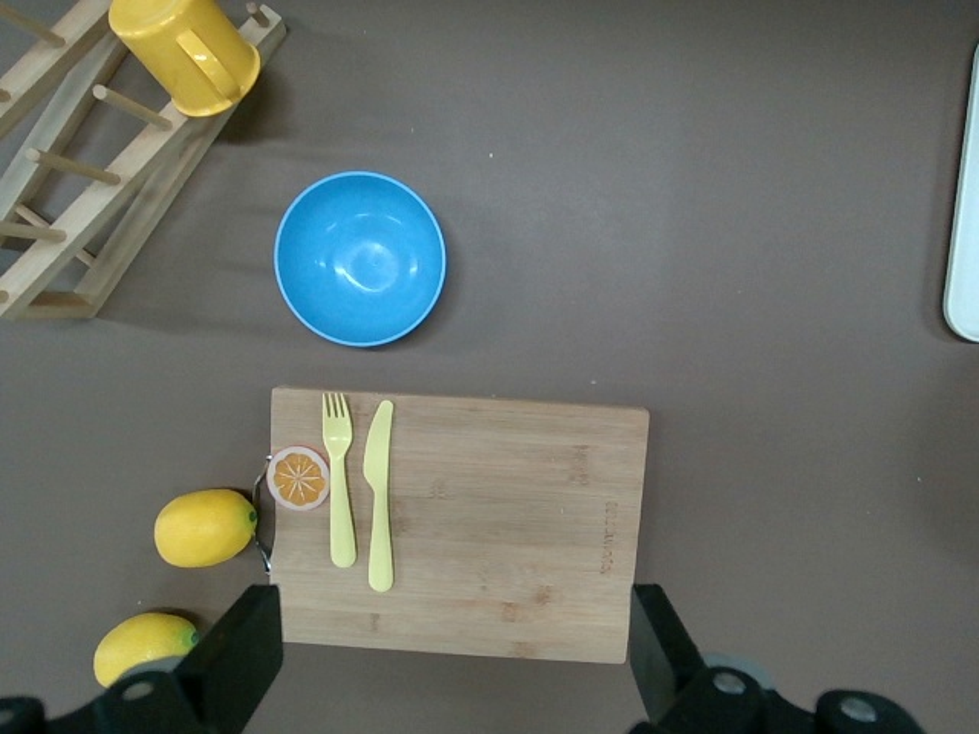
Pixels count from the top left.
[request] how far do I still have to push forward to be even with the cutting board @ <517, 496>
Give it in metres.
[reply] About 0.355 m.
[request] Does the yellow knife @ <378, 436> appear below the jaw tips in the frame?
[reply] No.
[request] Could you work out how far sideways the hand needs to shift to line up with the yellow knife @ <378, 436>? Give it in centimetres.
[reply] Should be 9.2 cm to the left.
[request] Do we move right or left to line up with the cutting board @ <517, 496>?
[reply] That's right.
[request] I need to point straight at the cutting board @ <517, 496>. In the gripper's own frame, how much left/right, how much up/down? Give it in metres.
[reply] It's 0.030 m to the right and 0.078 m down in the gripper's frame.
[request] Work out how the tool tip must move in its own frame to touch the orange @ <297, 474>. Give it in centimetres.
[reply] Using the gripper's own axes, the move from the fingertips to the orange @ <297, 474> is 16.5 cm to the left, 5.9 cm down and 35.5 cm forward.
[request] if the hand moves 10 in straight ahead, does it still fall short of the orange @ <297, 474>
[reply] Yes
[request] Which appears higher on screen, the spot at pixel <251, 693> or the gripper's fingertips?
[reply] In the picture, the gripper's fingertips appear higher than the spot at pixel <251, 693>.
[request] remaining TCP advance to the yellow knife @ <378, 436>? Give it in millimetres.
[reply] Roughly 354 mm ahead of the tips.
